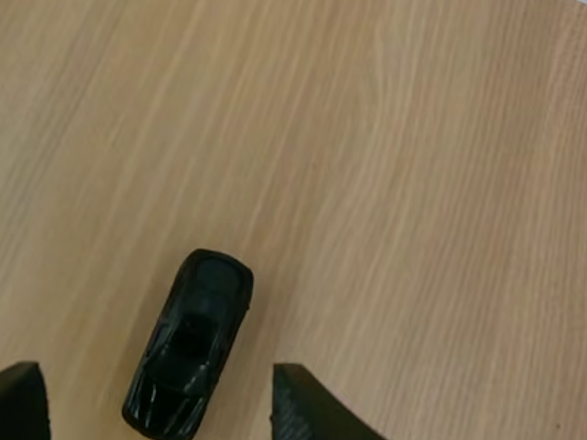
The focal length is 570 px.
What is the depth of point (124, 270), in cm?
21.3
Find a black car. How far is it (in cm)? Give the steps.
Location: (180, 370)
Endpoints: (151, 438), (227, 254)
Apparent span = √((227 - 151)² + (438 - 254)²) = 199 px
Real span ≈ 6.7 cm
Depth = focal length × real span / apparent span = 570 × 6.7 / 199 = 19.2 cm
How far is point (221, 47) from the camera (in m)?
0.239
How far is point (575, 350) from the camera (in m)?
0.228
